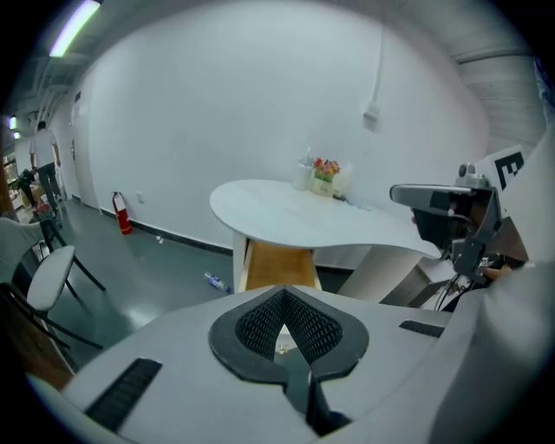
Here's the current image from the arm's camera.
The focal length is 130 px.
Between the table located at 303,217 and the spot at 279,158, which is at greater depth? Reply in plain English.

The spot at 279,158, I'd say.

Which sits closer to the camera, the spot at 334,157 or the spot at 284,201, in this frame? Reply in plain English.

The spot at 284,201 is in front.

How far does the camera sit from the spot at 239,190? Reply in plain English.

The depth is 501 mm.

